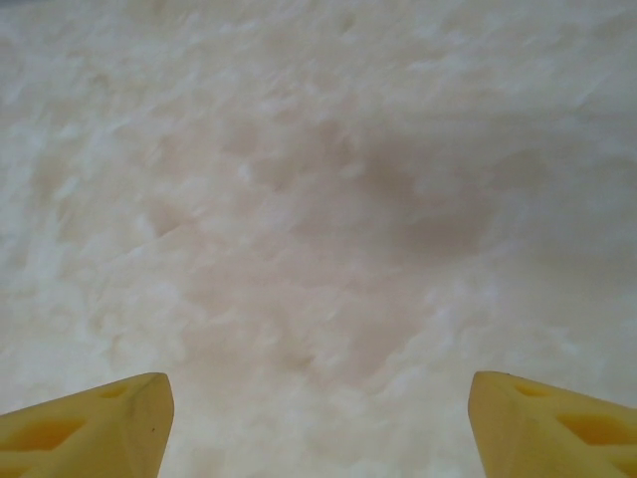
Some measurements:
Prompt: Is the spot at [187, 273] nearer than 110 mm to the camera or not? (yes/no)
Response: No.

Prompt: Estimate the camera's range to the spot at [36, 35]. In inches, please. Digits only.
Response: 15.5

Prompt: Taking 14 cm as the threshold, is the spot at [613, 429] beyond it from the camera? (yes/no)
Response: No.

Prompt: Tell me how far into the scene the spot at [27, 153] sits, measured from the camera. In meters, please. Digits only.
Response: 0.344

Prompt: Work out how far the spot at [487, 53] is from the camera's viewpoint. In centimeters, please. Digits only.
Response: 27.3

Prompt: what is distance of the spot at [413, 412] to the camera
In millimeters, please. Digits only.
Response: 216

